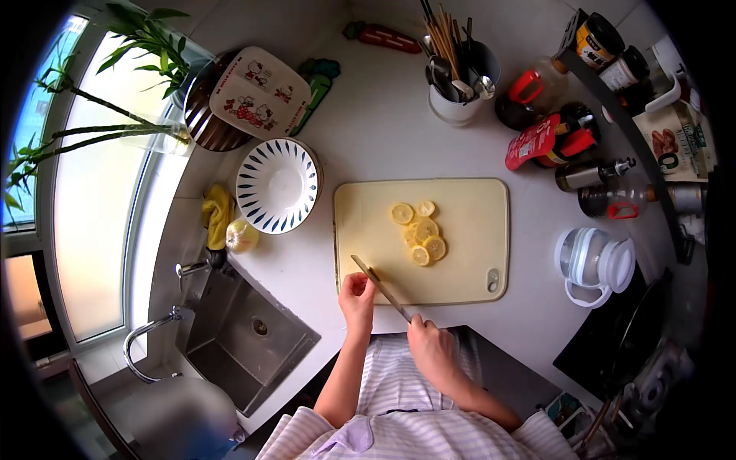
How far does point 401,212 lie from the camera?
49.1cm

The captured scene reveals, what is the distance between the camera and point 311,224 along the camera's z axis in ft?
1.756

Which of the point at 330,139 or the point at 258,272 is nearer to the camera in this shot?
the point at 330,139

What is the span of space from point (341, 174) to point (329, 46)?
1.255ft

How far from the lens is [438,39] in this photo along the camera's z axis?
0.942 ft

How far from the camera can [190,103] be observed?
330mm

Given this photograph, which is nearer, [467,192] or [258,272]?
[467,192]

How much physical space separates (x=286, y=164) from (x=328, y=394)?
0.483m

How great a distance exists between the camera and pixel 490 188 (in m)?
0.458

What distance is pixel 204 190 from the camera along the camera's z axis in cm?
53.7

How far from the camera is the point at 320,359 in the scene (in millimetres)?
553

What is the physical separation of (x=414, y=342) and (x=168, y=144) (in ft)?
2.250

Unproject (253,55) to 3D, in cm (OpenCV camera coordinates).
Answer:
(-23.8, -37.2, 37.4)

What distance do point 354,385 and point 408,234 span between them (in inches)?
12.75

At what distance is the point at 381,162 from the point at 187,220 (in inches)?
22.43

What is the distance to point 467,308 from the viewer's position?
480 mm

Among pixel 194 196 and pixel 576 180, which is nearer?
pixel 576 180

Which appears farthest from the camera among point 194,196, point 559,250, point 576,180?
point 194,196

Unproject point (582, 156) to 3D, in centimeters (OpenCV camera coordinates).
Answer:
(47.5, -15.3, 32.4)

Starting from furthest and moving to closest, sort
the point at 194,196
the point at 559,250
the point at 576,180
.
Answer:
the point at 194,196, the point at 559,250, the point at 576,180

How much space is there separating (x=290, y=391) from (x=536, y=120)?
38.61 inches

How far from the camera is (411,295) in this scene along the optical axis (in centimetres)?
50.1

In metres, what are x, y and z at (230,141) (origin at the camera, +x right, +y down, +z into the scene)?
(-0.324, -0.208, 0.483)
